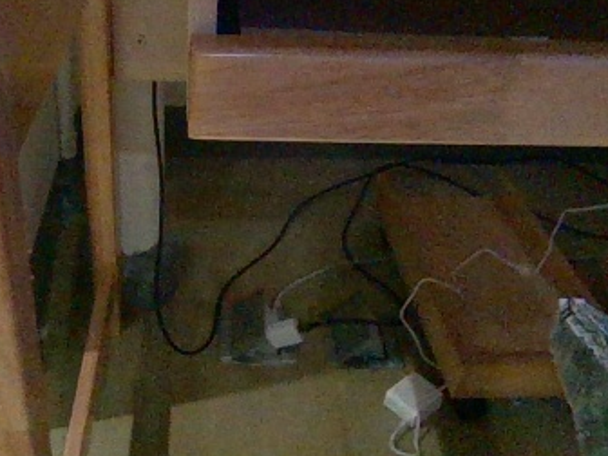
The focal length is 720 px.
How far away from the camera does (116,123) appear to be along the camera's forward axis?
0.942 metres

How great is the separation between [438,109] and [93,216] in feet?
2.281

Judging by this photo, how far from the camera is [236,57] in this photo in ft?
1.024

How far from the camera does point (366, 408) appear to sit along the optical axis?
1.040 meters

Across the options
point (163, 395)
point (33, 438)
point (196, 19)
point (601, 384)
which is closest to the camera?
point (601, 384)

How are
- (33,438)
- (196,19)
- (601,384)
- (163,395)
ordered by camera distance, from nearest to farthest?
(601,384)
(196,19)
(33,438)
(163,395)

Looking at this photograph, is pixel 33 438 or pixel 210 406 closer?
pixel 33 438

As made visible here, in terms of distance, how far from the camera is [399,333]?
1164 mm

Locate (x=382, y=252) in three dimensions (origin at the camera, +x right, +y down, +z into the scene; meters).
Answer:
(0.136, 0.041, 1.328)

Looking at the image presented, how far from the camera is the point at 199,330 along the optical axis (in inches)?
43.82

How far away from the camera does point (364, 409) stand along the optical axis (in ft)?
3.402

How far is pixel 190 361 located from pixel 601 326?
100.0cm

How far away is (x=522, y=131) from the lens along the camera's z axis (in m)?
0.352

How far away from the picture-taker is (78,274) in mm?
1162

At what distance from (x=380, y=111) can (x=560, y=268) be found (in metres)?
0.965

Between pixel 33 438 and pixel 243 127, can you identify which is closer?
pixel 243 127

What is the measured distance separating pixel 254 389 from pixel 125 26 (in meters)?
0.533

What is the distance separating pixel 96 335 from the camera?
93.7 cm

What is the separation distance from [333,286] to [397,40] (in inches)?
36.25

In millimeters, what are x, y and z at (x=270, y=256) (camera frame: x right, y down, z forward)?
(-62, 48, 1278)

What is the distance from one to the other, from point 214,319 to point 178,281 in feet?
0.343

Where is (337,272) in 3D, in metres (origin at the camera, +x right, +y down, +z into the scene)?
(0.053, 0.074, 1.264)
